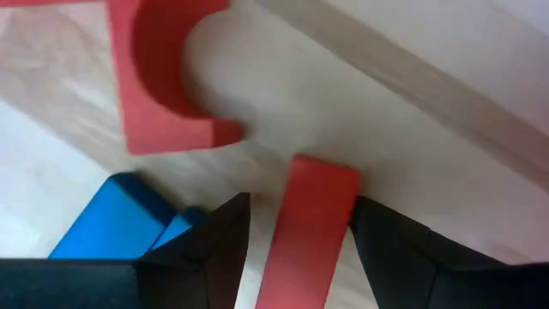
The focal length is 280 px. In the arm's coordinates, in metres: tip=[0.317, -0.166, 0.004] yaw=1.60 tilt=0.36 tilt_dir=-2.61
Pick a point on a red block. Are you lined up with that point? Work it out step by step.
Red block: at (322, 188)
Spot straight below the gripper: (302, 205)
Offset right in the picture: about 0.007 m
Offset up in the picture: about 0.009 m
Picture right, in the arm's axes = (cos(yaw), sin(yaw)) = (cos(1.60), sin(1.60)) = (-0.029, 1.000)
Picture up, in the arm's axes = (-sin(yaw), cos(yaw)) = (-1.000, -0.029)
Move = offset right * picture right + offset up * picture up = 0.007 * (-0.029, 1.000) + 0.009 * (-1.000, -0.029) = (-0.009, 0.007) m
Goal = tip + move = (0.317, -0.166) + (-0.009, 0.007) = (0.308, -0.159) m
Length of the move = sqrt((-0.009)^2 + 0.007^2) = 0.011 m
Lined up (within 0.02 m)? 0.011 < 0.02, so yes
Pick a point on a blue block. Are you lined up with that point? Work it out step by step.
Blue block: at (115, 232)
Spot straight below the gripper: (302, 205)
Offset right in the picture: about -0.068 m
Offset up in the picture: about -0.008 m
Picture right, in the arm's axes = (cos(yaw), sin(yaw)) = (cos(1.60), sin(1.60)) = (-0.029, 1.000)
Picture up, in the arm's axes = (-sin(yaw), cos(yaw)) = (-1.000, -0.029)
Move = offset right * picture right + offset up * picture up = -0.068 * (-0.029, 1.000) + (-0.008) * (-1.000, -0.029) = (0.010, -0.068) m
Goal = tip + move = (0.317, -0.166) + (0.010, -0.068) = (0.327, -0.234) m
Length of the move = sqrt(0.010^2 + (-0.068)^2) = 0.069 m
Lined up (within 0.02 m)? 0.069 >= 0.02, so no
